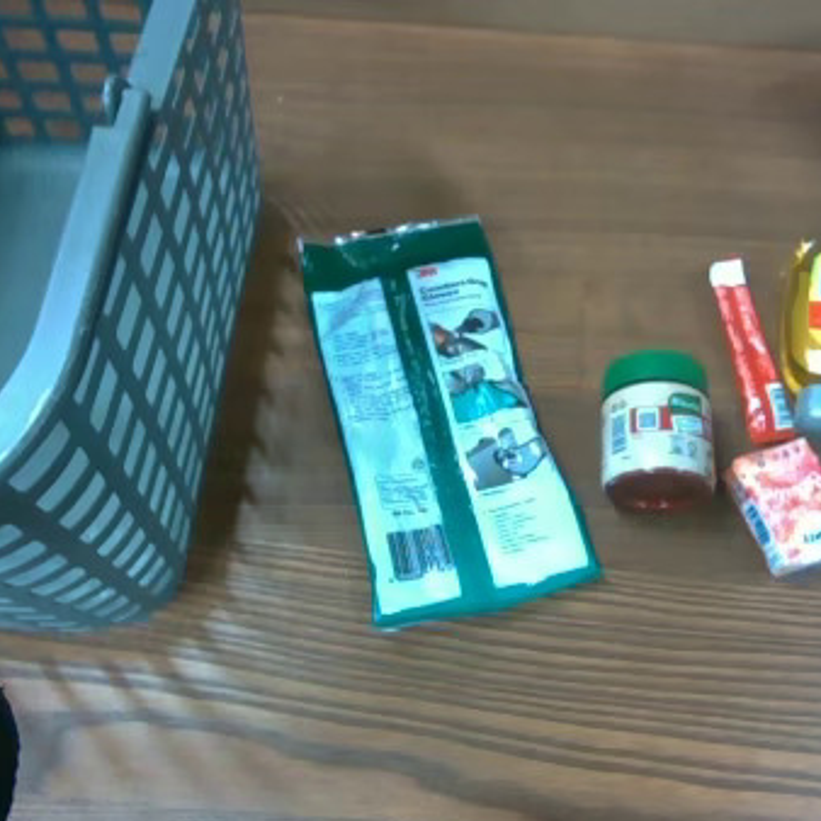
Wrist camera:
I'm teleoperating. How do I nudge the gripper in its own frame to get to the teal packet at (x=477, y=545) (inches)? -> right 0.4 in, down 7.7 in and forward 12.9 in
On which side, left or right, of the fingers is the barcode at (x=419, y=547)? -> left
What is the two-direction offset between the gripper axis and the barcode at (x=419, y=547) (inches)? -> left 1.0 in and down 7.7 in
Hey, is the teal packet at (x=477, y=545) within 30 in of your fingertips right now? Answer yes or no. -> yes
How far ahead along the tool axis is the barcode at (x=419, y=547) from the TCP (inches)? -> 12.8 in
